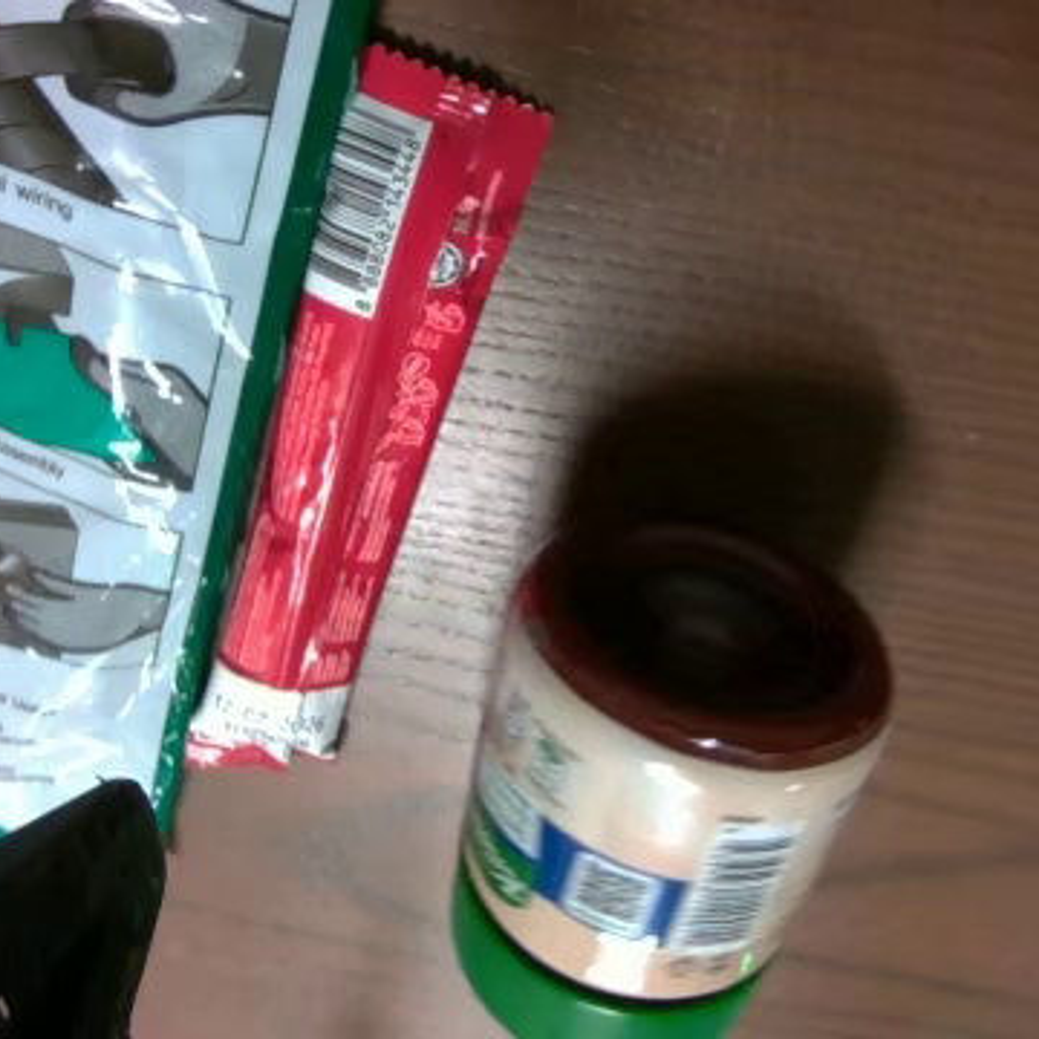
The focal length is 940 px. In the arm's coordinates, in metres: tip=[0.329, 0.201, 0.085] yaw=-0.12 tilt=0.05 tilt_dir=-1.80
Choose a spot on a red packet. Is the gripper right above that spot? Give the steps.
Red packet: at (440, 142)
Where the gripper would land: (619, 510)
Error right in the picture ≈ -0.028 m
Error up in the picture ≈ 0.059 m
Picture right, in the arm's axes = (cos(yaw), sin(yaw)) = (cos(-0.12), sin(-0.12)) = (0.993, -0.120)
Picture up, in the arm's axes = (-sin(yaw), cos(yaw)) = (0.120, 0.993)
Move = error right × picture right + error up × picture up = -0.028 × (0.993, -0.120) + 0.059 × (0.120, 0.993) = (-0.021, 0.062) m
New position = tip + move = (0.329, 0.201) + (-0.021, 0.062) = (0.308, 0.263) m
Distance to move = √((-0.021)² + 0.062²) = 0.065 m
Lined up (within 0.02 m)? 0.065 ≥ 0.02, so no
